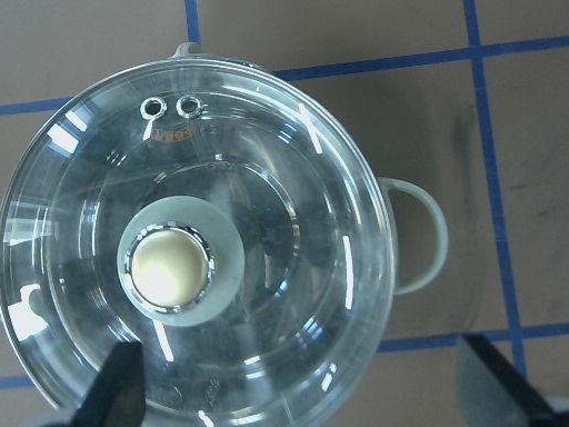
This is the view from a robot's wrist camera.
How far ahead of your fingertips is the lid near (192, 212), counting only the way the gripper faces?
11.3 cm
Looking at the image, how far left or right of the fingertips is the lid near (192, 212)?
left: 4.7 cm
